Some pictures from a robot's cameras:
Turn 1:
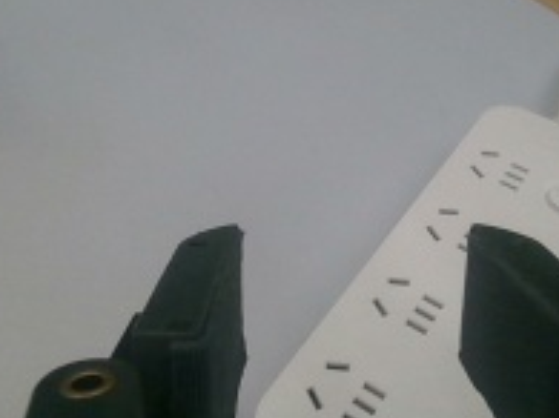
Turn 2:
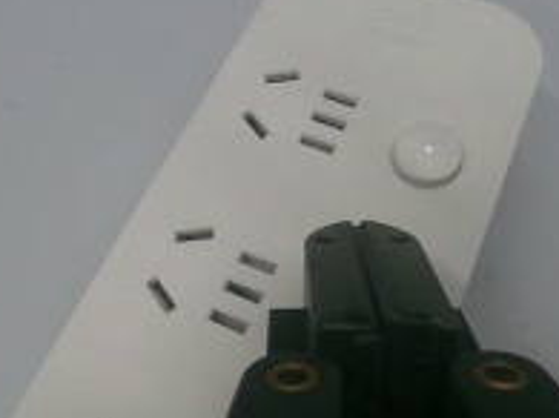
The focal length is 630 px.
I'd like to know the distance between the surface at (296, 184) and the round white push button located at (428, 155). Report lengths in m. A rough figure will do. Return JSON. {"answer_m": 0.03}
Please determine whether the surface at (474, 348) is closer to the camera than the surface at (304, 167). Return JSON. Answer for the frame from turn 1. {"answer": true}
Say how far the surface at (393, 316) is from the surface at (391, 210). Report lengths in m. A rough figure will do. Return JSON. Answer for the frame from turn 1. {"answer_m": 0.08}
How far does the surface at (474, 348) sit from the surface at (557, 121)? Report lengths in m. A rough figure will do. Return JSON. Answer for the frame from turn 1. {"answer_m": 0.24}
